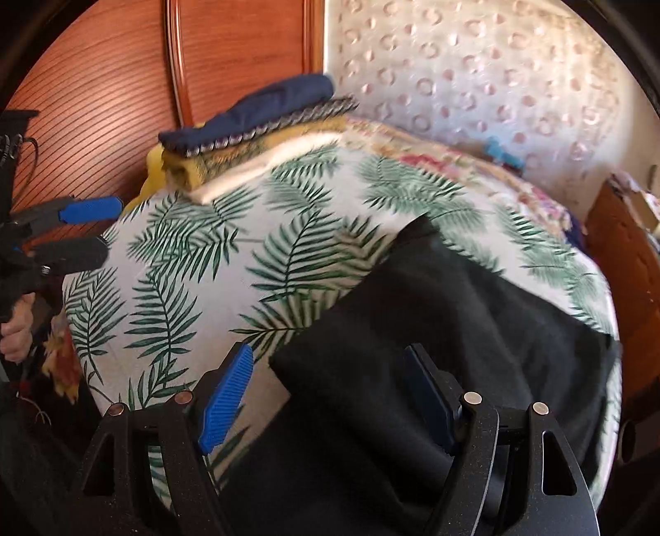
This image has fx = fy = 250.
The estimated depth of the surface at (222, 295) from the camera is 239 mm.
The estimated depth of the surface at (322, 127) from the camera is 433 mm.
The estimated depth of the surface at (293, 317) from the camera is 224 mm.
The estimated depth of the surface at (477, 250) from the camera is 280 mm.
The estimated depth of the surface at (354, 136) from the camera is 1099 mm.
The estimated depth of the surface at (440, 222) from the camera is 314 mm.
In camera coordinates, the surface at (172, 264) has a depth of 264 mm.
